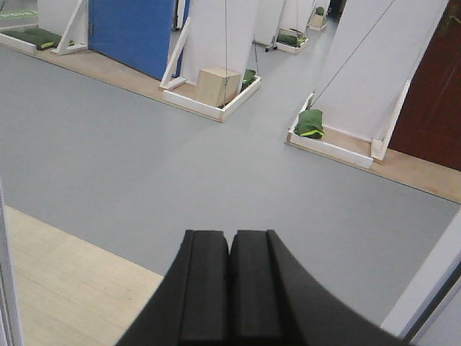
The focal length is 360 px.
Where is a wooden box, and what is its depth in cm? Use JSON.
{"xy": [217, 86], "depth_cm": 267.5}
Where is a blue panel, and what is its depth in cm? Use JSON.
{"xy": [133, 29], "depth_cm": 308.3}
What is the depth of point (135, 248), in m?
1.482
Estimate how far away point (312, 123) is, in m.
2.578
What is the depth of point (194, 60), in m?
3.127
